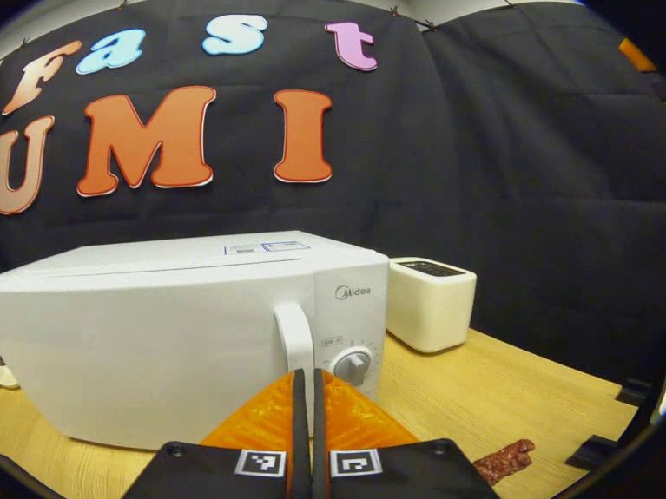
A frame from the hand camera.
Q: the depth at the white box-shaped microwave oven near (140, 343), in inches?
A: 6.7
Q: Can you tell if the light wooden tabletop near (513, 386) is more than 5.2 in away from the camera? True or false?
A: true
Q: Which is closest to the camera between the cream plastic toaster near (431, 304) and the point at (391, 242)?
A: cream plastic toaster near (431, 304)
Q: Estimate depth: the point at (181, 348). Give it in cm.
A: 18.5
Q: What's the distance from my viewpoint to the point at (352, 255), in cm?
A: 25.2
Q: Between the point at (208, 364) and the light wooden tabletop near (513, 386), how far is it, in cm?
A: 44.1
